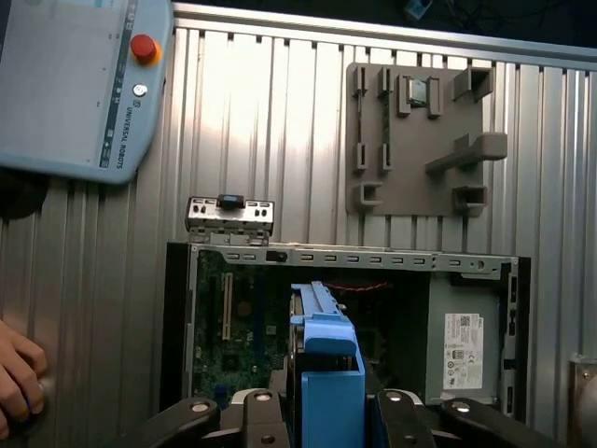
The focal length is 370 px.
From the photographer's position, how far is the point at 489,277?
1.206 feet

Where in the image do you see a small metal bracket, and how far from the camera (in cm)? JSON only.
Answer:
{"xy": [229, 212], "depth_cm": 38.1}

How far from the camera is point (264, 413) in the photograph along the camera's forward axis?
0.323 feet

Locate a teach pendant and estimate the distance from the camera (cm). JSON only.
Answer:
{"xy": [75, 84], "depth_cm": 46.3}

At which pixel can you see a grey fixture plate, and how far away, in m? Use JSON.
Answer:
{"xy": [414, 136], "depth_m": 0.534}

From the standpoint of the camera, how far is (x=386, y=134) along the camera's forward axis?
0.52m

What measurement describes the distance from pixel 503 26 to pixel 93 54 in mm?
1576

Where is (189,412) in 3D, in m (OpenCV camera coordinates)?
(-0.029, 0.049, 0.098)

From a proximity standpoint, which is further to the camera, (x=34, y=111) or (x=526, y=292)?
(x=34, y=111)

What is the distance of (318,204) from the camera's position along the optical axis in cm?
52.2

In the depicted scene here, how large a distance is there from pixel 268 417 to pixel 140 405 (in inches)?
18.91

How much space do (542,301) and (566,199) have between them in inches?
6.44

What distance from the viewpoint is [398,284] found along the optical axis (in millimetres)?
459

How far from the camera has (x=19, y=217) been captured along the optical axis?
475mm

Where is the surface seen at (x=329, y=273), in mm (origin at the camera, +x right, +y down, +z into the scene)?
(31, 44, 369)

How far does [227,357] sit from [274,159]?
0.903 ft

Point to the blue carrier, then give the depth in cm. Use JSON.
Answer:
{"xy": [321, 359], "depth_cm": 11.7}

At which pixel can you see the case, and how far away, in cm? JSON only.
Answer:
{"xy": [178, 317], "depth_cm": 33.2}

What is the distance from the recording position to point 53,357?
480mm

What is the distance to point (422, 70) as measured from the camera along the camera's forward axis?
21.10 inches

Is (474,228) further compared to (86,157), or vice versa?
(474,228)

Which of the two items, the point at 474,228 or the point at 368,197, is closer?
the point at 368,197
